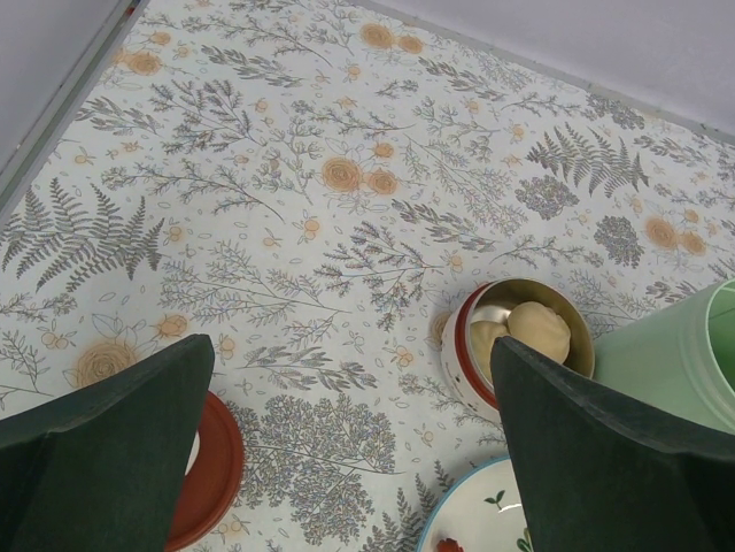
Hey, which is nearer the camera, the spot at pixel (x=206, y=61) or the spot at pixel (x=203, y=317)?

The spot at pixel (x=203, y=317)

depth from camera for the spot at pixel (x=633, y=167)
Roughly is fine. Write numbers in words.

Fifty-eight centimetres

From where this photo was taken, how far away is the spot at pixel (x=267, y=144)? Roughly is fine. Write numbers in words.

Forty-seven centimetres

What's the distance between the spot at pixel (x=206, y=61) and the spot at pixel (x=633, y=167)? Roughly is fine. Write numbers in words.

Forty-nine centimetres

What's the z-distance of the spot at pixel (x=80, y=451) from the camera? Roughly is fine. Write numbers in words.

Eight centimetres

How far is the spot at pixel (x=256, y=439) from where the picture was taken? Roughly is fine. Write numbers in words.

Thirty-six centimetres

